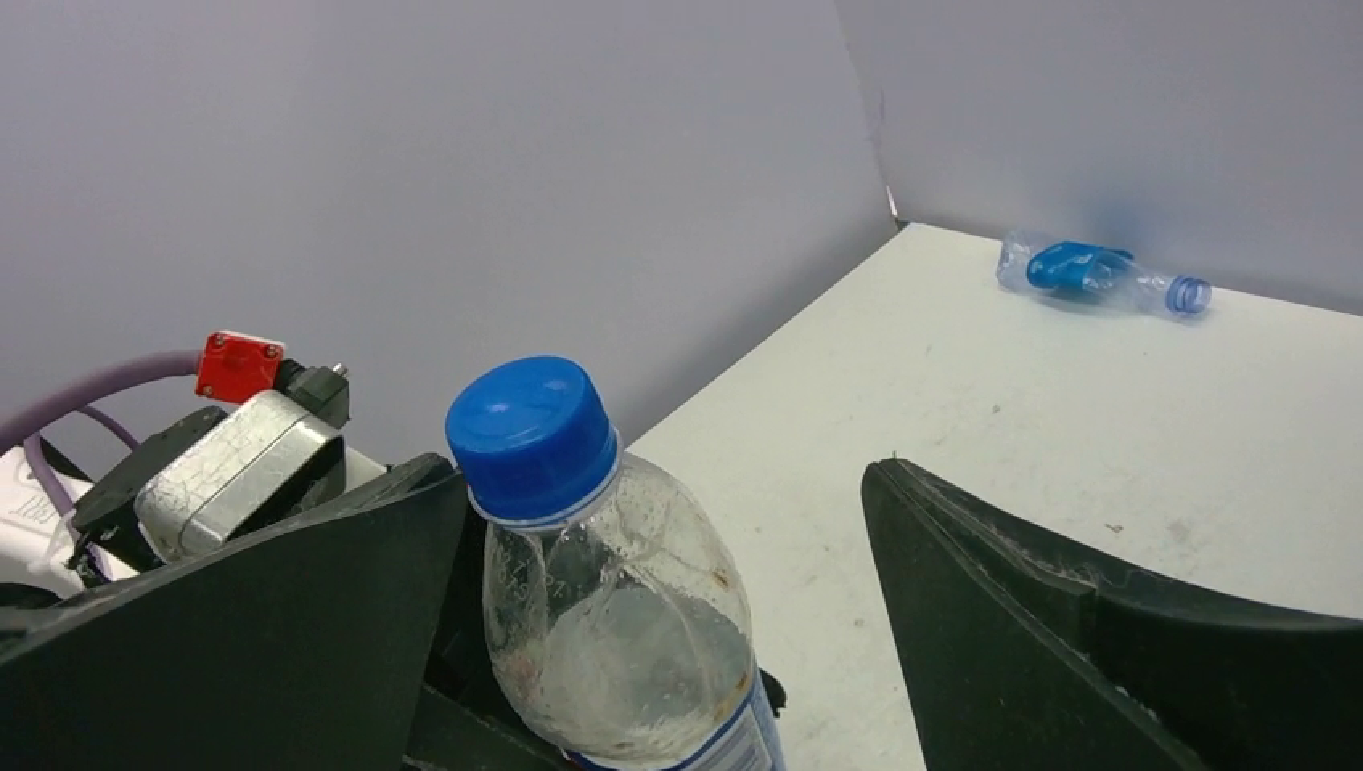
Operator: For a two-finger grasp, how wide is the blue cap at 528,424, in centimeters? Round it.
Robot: 3 cm
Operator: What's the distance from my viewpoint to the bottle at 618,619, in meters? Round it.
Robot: 0.14 m
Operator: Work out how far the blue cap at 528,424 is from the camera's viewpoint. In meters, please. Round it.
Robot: 0.12 m
